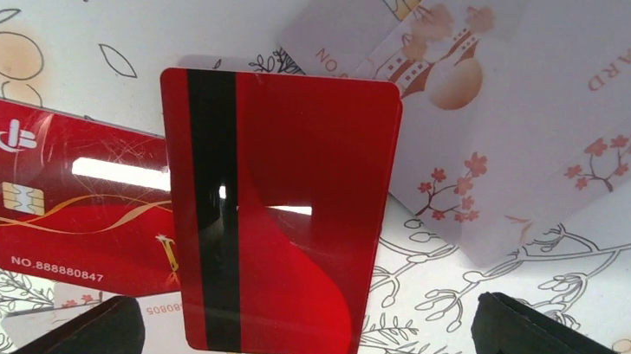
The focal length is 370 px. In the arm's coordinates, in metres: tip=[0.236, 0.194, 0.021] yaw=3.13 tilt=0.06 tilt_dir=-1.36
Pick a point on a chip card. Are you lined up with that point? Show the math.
Chip card: pixel (66, 215)
Going straight down, the gripper lands at: (312, 284)
Offset right in the picture ≈ -0.069 m
Offset up in the picture ≈ 0.021 m
Picture right, in the arm's axes = (cos(yaw), sin(yaw)) = (cos(3.13), sin(3.13)) = (-1.000, 0.012)
Picture up, in the arm's axes = (-sin(yaw), cos(yaw)) = (-0.012, -1.000)
Move = offset right × picture right + offset up × picture up = -0.069 × (-1.000, 0.012) + 0.021 × (-0.012, -1.000) = (0.069, -0.022) m
New position = tip + move = (0.236, 0.194) + (0.069, -0.022) = (0.305, 0.172) m
Distance to move = √(0.069² + (-0.022)²) = 0.072 m
Lined up (within 0.02 m)? 0.072 ≥ 0.02, so no
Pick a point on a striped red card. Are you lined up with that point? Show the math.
Striped red card: pixel (282, 223)
Going straight down, the gripper lands at: (312, 284)
Offset right in the picture ≈ -0.008 m
Offset up in the picture ≈ 0.020 m
Picture right, in the arm's axes = (cos(yaw), sin(yaw)) = (cos(3.13), sin(3.13)) = (-1.000, 0.012)
Picture up, in the arm's axes = (-sin(yaw), cos(yaw)) = (-0.012, -1.000)
Move = offset right × picture right + offset up × picture up = -0.008 × (-1.000, 0.012) + 0.020 × (-0.012, -1.000) = (0.008, -0.020) m
New position = tip + move = (0.236, 0.194) + (0.008, -0.020) = (0.244, 0.174) m
Distance to move = √(0.008² + (-0.020)²) = 0.022 m
Lined up (within 0.02 m)? 0.022 ≥ 0.02, so no
